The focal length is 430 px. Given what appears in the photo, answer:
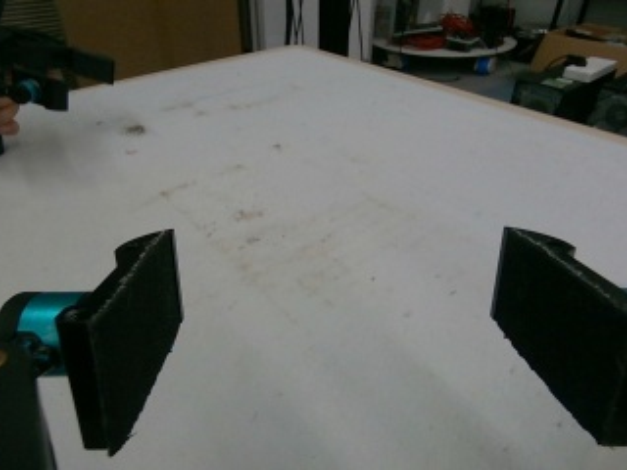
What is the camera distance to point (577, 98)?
1.478 meters

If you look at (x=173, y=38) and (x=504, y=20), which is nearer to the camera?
(x=173, y=38)

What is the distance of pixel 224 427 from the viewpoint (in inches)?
6.96

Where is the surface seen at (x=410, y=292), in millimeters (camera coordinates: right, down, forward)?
(54, 32, 242)

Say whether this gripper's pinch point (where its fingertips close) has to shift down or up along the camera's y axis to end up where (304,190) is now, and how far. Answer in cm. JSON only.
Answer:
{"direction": "up", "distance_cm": 4.0}

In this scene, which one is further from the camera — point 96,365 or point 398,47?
point 398,47

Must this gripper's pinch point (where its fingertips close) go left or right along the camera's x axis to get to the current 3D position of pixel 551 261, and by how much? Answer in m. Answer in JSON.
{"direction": "right", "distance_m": 0.042}

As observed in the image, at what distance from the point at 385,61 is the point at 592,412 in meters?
3.145

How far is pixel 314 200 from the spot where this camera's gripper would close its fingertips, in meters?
0.210

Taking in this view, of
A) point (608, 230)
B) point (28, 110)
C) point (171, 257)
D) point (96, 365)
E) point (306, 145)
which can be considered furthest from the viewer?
point (28, 110)

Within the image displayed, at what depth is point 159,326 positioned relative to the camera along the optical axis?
86 millimetres

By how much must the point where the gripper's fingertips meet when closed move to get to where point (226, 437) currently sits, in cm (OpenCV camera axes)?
(-3.9, 7.7, 6.1)

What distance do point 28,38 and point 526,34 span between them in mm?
3378

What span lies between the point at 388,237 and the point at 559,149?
21.5 cm

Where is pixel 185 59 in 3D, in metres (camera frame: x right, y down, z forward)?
(-0.570, -0.778, 1.854)

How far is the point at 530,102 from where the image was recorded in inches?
59.44

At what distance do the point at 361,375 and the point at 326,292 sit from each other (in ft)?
0.183

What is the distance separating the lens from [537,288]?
0.288 feet

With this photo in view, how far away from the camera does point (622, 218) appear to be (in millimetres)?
301

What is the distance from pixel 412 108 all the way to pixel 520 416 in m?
0.360

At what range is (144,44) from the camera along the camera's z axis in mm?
1724

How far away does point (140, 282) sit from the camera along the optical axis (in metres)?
0.078

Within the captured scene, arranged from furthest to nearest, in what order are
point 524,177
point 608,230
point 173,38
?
point 173,38 > point 524,177 > point 608,230

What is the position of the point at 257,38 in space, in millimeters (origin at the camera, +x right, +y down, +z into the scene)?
(-265, -928, 1988)

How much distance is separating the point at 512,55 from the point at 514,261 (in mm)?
3458

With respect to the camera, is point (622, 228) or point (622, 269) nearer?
point (622, 269)

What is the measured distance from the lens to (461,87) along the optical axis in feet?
8.511
